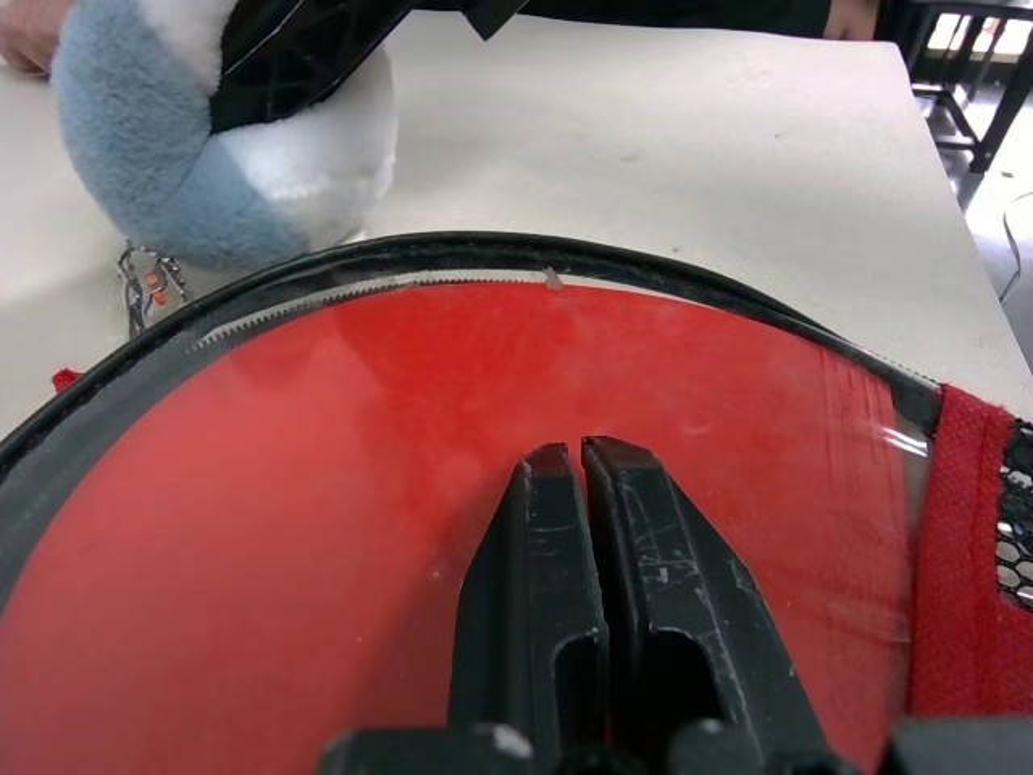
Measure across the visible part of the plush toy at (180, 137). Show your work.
Actual span ≈ 7.5 cm
Opposite edges: (65, 137), (394, 137)
Span in pixels = 394 − 65 = 329 px
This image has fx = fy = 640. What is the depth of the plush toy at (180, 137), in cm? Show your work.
Depth = focal length × actual span ÷ span in pixels = 640 × 7.5 ÷ 329 = 14.6 cm
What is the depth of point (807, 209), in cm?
20.7
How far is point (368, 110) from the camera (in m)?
0.162
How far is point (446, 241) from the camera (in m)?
0.153
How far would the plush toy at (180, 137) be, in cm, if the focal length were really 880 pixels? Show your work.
Depth = focal length × actual span ÷ span in pixels = 880 × 7.5 ÷ 329 = 20.1 cm
